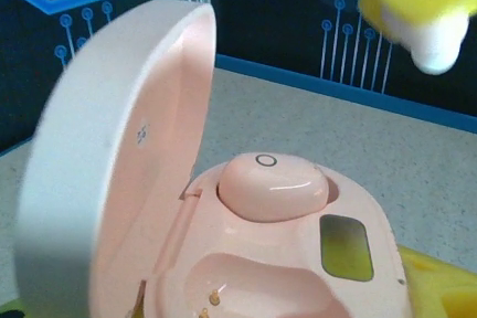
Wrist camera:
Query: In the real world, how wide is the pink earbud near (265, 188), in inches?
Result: 0.8
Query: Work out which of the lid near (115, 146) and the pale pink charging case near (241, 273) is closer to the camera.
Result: lid
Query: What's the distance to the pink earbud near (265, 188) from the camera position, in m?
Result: 0.078
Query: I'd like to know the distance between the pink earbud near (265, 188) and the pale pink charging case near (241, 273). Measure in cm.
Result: 1.7
